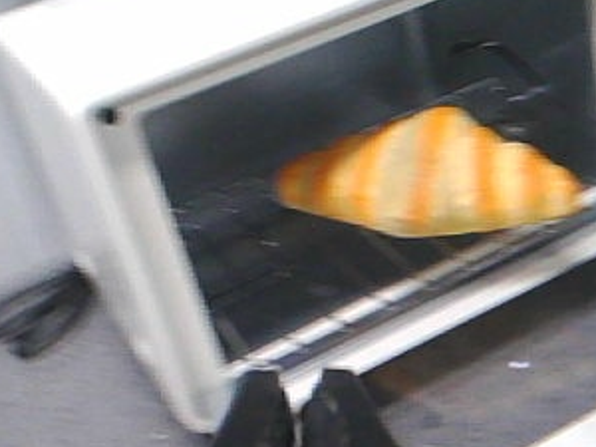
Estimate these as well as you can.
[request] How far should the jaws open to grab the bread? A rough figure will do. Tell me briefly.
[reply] The bread measures 6 centimeters across.
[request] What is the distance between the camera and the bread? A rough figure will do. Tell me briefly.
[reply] In camera coordinates, the bread has a depth of 48 centimeters.
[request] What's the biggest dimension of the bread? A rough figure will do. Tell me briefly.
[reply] The true length of the bread, not its pixel size, is 15 centimeters.
